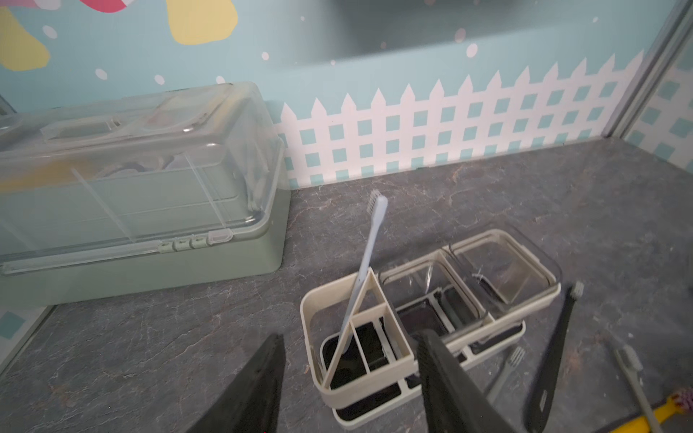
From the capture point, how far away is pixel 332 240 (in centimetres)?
41.0

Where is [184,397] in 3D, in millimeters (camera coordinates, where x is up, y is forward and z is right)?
(-193, 266, -181)

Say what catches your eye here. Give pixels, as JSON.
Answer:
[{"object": "pale toothbrush", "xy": [369, 244]}]

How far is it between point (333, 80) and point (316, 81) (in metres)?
0.032

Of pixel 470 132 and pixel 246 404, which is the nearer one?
pixel 246 404

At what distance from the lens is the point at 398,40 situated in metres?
0.423

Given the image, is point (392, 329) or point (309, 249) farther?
point (309, 249)

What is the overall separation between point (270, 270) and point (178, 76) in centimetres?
34.4

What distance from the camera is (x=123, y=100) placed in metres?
0.340

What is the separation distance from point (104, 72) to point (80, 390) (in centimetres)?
42.3

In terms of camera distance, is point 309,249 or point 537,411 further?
point 309,249

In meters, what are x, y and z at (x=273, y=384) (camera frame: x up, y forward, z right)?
(-0.056, 0.083, -0.026)

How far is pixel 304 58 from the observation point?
1.373ft

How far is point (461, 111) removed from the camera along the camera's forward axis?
1.694 feet

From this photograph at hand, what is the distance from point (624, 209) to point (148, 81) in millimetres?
817

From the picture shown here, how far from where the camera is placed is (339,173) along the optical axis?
0.558 metres

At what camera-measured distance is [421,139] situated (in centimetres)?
54.3

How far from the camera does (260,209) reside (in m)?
0.295
